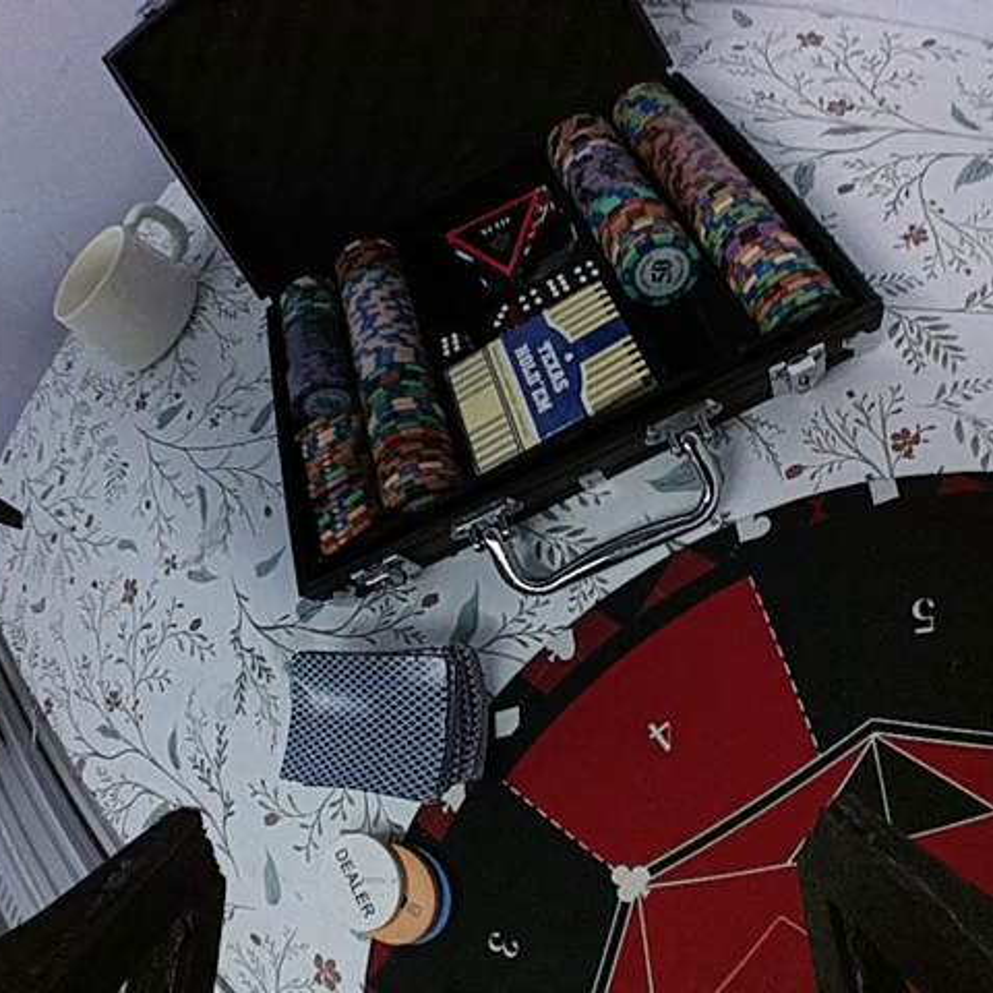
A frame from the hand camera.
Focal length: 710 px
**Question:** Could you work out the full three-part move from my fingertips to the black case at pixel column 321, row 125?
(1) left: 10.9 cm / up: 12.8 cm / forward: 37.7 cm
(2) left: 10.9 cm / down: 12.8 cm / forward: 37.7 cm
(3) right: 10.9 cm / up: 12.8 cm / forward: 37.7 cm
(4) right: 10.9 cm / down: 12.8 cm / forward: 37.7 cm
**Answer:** (1) left: 10.9 cm / up: 12.8 cm / forward: 37.7 cm

